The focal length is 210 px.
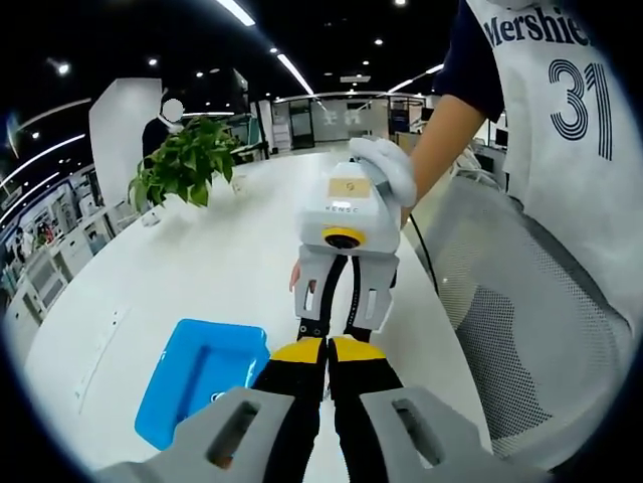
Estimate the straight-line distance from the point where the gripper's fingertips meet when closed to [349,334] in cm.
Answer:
5.1

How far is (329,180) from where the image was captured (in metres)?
0.129

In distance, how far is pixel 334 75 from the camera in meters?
4.102

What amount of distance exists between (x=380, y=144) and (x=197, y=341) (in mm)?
297

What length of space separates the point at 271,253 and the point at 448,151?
360 mm

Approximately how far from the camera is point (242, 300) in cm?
31.1

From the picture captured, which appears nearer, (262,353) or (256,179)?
(262,353)

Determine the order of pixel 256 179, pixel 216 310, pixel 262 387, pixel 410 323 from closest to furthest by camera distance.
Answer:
1. pixel 262 387
2. pixel 410 323
3. pixel 216 310
4. pixel 256 179

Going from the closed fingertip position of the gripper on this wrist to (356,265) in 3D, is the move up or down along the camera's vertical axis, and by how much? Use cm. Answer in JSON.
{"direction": "up", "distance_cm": 4.0}

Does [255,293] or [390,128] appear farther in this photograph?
[390,128]

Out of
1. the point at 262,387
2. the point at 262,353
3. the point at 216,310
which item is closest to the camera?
the point at 262,387

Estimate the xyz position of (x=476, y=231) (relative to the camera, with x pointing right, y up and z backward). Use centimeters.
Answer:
(23.8, 1.7, -27.1)

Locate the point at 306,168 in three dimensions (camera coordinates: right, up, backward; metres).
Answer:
(-0.099, 0.409, -1.116)

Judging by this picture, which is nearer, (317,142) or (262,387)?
(262,387)

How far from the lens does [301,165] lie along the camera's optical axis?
1.213 metres

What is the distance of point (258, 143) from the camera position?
5.441 ft

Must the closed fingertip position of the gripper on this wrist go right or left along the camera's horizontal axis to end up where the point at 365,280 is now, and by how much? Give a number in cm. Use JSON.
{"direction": "right", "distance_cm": 2.9}

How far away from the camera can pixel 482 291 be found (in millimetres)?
246

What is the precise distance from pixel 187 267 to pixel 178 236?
0.210 meters

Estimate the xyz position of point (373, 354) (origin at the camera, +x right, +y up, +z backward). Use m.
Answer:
(0.022, -0.051, -0.086)

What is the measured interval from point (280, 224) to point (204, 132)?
1.332ft

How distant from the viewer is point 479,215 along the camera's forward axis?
0.266 m

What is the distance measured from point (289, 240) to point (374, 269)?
0.315 metres

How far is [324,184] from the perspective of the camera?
0.128m

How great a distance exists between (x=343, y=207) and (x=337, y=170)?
0.032 meters

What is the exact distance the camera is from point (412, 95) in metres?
4.672

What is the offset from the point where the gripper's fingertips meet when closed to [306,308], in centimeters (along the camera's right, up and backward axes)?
(-1.9, 0.3, -5.8)
